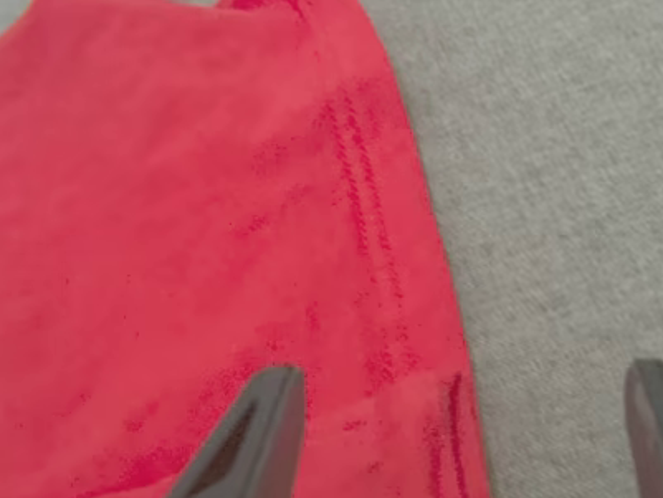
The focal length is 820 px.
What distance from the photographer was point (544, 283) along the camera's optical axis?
0.572 ft

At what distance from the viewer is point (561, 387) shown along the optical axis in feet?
0.524

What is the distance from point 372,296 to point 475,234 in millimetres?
28

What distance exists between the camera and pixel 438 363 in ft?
0.550

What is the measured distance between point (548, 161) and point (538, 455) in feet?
0.242

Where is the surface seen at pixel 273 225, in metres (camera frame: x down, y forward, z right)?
(-0.005, 0.209, -0.013)

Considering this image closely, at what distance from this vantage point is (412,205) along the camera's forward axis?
19.2cm

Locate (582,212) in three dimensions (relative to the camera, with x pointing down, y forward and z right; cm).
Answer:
(-0.9, 18.1, 5.7)

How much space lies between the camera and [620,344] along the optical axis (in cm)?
16.1

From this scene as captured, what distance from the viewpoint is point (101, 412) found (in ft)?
0.637

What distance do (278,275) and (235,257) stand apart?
14 mm

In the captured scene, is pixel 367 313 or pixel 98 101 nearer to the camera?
pixel 367 313

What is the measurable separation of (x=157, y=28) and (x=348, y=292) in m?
0.108

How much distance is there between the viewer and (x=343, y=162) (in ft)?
0.680

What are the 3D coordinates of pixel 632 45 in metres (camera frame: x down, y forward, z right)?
(-0.052, 0.206, 0.076)

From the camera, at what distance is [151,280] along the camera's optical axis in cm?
21.3

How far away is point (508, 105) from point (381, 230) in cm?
4.9

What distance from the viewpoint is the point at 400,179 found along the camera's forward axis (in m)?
0.197

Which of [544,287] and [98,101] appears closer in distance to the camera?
[544,287]

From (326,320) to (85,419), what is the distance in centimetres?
5.9
